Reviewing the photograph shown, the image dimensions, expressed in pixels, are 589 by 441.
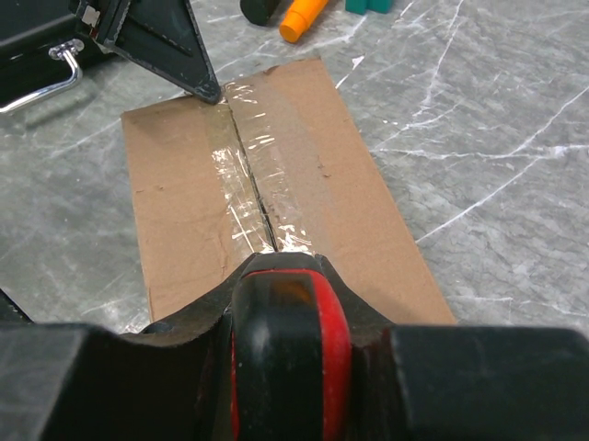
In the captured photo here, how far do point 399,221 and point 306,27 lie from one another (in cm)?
30.8

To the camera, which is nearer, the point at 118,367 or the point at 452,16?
the point at 118,367

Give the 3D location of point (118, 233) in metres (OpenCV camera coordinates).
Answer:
(-0.176, 0.015, 0.345)

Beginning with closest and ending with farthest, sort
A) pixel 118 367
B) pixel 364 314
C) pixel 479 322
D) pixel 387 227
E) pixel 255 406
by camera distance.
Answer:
pixel 118 367 → pixel 255 406 → pixel 364 314 → pixel 387 227 → pixel 479 322

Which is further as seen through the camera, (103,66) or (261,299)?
(103,66)

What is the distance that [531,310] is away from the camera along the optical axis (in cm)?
30.5

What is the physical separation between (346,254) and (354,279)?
0.054ft

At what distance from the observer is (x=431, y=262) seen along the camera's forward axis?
0.324m

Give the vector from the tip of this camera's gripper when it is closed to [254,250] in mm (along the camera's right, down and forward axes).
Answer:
(-23, 1, 72)

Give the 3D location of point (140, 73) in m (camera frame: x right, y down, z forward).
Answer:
(-0.189, -0.170, 0.423)

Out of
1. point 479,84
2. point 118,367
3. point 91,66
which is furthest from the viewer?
point 91,66

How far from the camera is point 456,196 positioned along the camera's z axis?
348 millimetres

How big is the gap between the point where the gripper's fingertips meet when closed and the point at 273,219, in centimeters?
8.3

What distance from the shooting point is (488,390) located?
0.099 feet

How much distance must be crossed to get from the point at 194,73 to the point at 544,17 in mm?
436

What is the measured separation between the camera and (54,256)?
339mm

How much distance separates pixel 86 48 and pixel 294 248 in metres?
0.368

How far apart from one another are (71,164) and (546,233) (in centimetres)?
47.6

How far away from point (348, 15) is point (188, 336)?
18.80 inches

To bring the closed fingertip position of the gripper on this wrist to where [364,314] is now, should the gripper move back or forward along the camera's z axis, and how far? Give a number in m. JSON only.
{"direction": "back", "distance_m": 0.062}

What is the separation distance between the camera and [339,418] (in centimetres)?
6.5

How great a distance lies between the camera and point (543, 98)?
390 millimetres

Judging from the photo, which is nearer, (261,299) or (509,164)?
(261,299)

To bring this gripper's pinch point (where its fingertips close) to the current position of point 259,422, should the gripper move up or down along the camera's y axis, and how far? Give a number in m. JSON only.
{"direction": "down", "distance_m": 0.018}

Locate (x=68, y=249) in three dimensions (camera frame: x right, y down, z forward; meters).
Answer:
(-0.221, 0.030, 0.341)

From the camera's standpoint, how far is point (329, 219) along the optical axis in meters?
0.228

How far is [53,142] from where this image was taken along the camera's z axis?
0.390 metres
